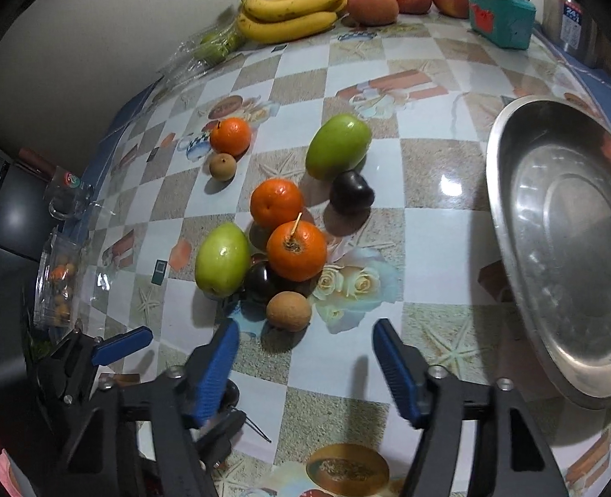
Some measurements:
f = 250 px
(1) Looking at this photo, is the spot at pixel (209, 318) or the spot at pixel (276, 75) farther from where the picture was taken? Tell me briefly.
Solution: the spot at pixel (276, 75)
(2) Looking at this photo, is the spot at pixel (380, 403) or the spot at pixel (336, 197) farther from where the picture was taken? Tell me briefly.
Solution: the spot at pixel (336, 197)
(3) Looking at this photo, is the spot at pixel (250, 291) or the spot at pixel (99, 220) farther from where the picture was taken? Tell me briefly.
Solution: the spot at pixel (99, 220)
(4) Give the depth of the spot at pixel (341, 210) relative to the camera. Answer in millimeters. Tell me briefly.
Solution: It's roughly 159 mm from the lens.
(5) distance the spot at pixel (336, 197) and the spot at pixel (380, 403)
Answer in millimeters. Tell me briefly.
Solution: ~130 mm
